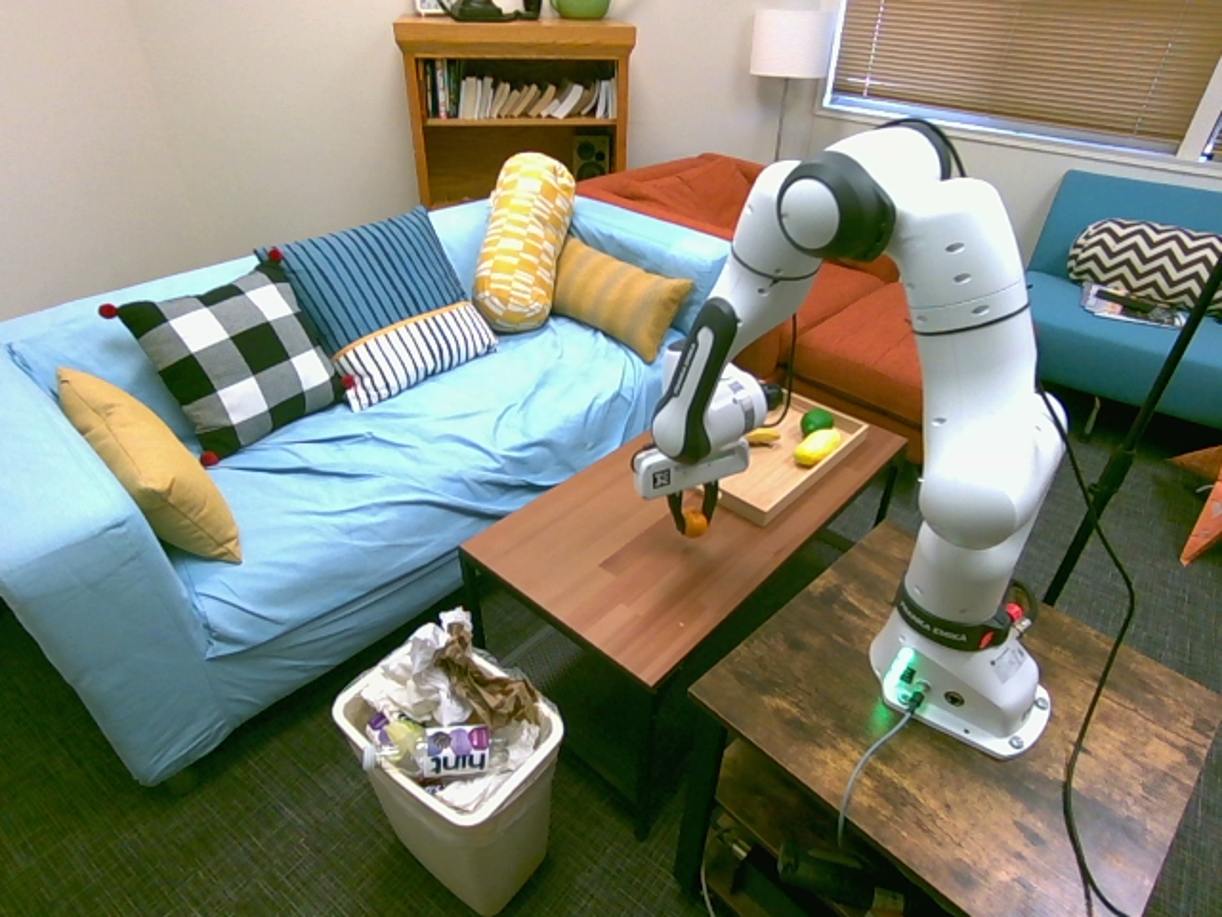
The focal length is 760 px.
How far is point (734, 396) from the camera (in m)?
1.065
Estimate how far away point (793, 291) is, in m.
0.917
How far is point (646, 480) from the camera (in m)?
1.209
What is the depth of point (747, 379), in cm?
109.1
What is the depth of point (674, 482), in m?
1.232
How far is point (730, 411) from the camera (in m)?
1.052
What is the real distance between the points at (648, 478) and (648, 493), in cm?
2.9
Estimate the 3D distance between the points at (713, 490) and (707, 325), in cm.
39.7
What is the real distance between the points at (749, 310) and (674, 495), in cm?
41.4
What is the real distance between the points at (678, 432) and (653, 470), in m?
0.181
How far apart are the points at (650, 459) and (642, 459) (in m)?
0.012
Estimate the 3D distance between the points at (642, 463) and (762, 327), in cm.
34.1
